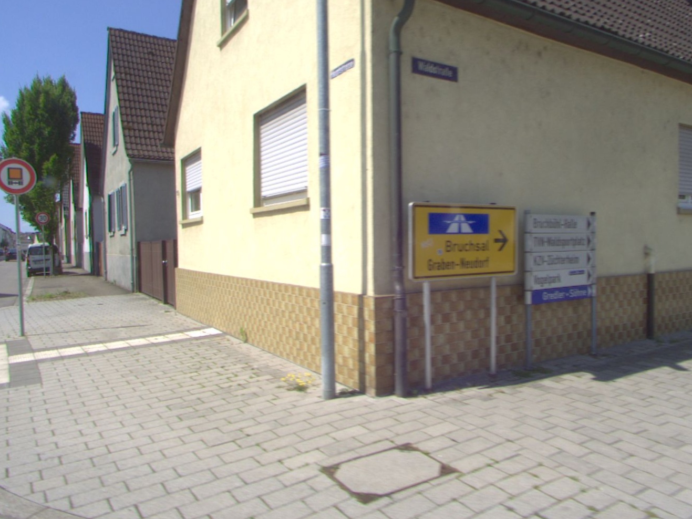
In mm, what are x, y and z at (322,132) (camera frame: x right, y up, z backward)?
(-205, 1106, -4664)

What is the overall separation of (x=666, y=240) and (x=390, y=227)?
495 cm

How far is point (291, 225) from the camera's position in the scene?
20.7 feet

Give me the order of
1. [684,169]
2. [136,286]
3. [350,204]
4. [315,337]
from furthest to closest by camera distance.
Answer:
[136,286] > [684,169] > [315,337] > [350,204]

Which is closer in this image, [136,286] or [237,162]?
[237,162]

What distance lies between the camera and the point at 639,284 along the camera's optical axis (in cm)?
695

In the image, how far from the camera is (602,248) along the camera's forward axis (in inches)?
259

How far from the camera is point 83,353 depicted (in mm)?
7373

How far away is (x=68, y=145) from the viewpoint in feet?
86.9

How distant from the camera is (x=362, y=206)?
16.2 feet

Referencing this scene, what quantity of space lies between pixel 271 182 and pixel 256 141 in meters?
0.68

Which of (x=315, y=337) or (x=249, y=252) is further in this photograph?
(x=249, y=252)

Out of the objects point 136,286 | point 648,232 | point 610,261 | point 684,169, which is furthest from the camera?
point 136,286

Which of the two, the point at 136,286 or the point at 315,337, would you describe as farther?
the point at 136,286

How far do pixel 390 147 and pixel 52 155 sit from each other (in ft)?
87.9

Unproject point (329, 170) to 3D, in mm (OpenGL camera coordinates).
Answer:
(-148, 783, -4719)

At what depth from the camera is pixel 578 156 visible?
6.27 m

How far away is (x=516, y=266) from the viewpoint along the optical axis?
5.36 metres

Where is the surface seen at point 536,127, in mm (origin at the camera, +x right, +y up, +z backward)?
(2192, 1464, -5853)

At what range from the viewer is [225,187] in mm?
8494

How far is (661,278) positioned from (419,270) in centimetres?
465

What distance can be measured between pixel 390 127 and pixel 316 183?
126 centimetres

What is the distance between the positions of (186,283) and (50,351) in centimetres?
336
